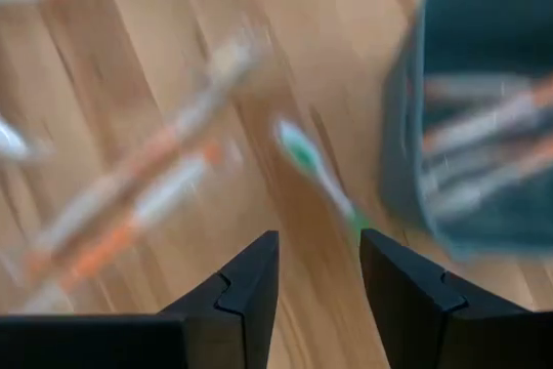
1. From fingertips to the green-handled toothbrush located at (297, 145), what's the distance in centimetres? Round it. Don't use digits.
ten centimetres
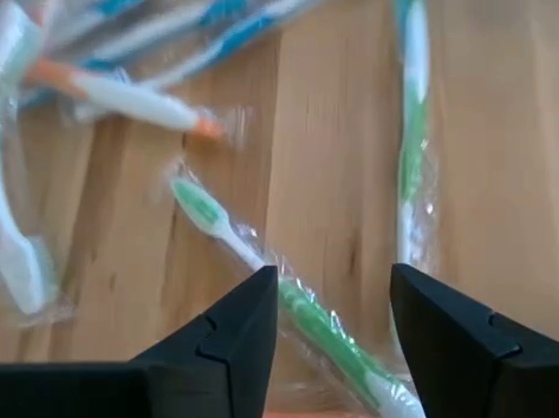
2. From fingertips to the toothbrush located at (379, 387), what's the distance in centimetres? Round it. Don't use digits.
eight centimetres
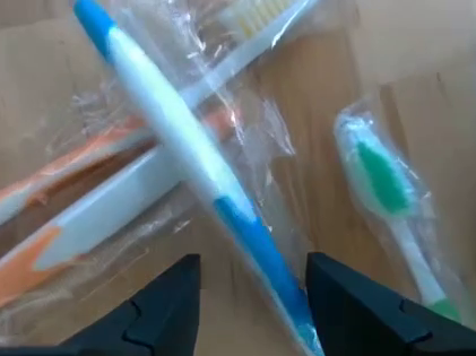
3. From fingertips to the green toothbrush located at (381, 185), what's the distance in centimetres? Round it. Don't use digits.
four centimetres
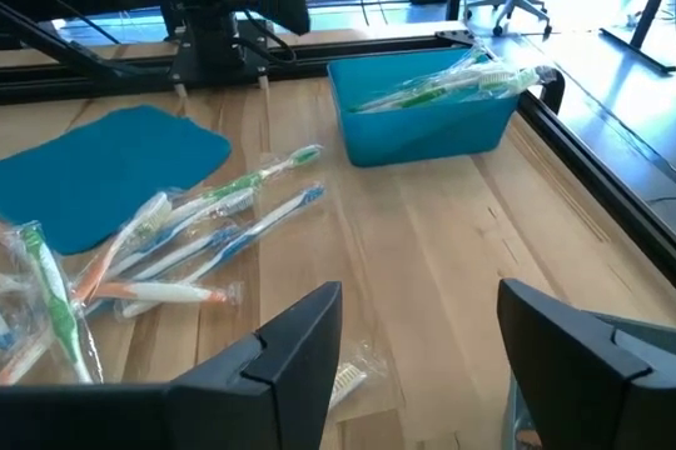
4. From fingertips to the green toothbrush located at (307, 155), what's the distance in centimetres? Round it. Don't use digits.
thirty-four centimetres
